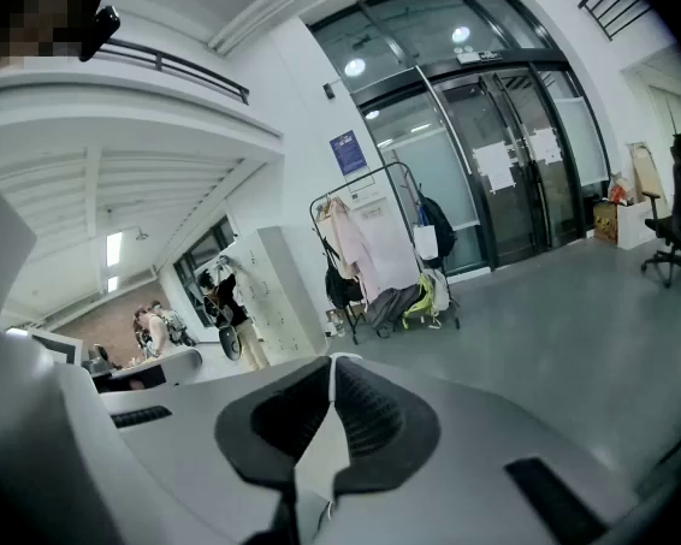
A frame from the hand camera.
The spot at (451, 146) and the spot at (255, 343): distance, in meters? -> 3.4
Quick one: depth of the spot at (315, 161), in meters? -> 2.0
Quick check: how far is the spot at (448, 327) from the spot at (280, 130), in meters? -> 2.9
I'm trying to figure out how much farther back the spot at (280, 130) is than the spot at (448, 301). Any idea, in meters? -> 0.3
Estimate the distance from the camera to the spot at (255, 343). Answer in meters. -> 2.1
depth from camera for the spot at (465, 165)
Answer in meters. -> 1.7
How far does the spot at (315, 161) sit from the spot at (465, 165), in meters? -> 1.8
